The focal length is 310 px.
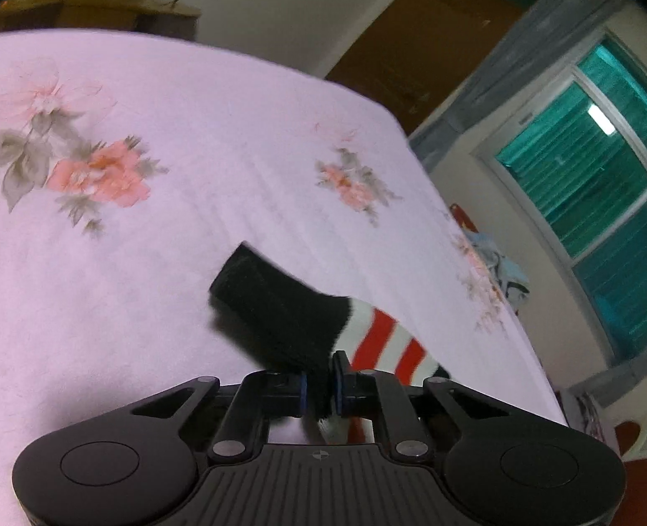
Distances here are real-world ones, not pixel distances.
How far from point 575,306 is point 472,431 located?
1.90 metres

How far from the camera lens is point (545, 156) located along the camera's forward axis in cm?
140.6

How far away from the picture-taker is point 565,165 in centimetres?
134.5

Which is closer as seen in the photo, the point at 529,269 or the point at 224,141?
the point at 224,141

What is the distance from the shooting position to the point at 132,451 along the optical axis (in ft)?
0.16

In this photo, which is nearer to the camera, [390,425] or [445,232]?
[390,425]

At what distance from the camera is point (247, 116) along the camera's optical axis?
0.22 meters

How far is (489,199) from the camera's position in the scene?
1.57m

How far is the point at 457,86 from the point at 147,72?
1826mm

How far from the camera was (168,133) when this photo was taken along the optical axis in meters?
0.16

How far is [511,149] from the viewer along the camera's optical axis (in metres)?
1.51

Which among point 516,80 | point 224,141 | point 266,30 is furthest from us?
point 266,30

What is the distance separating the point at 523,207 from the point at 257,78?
5.631 ft

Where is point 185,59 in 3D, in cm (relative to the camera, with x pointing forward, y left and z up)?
(22.2, 12.6, 19.1)

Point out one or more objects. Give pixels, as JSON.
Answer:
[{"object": "bedsheet", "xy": [153, 266]}]

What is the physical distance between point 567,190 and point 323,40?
1.86 metres

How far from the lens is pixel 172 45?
0.23 m

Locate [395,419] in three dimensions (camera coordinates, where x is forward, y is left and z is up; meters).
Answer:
(0.070, -0.018, -0.039)
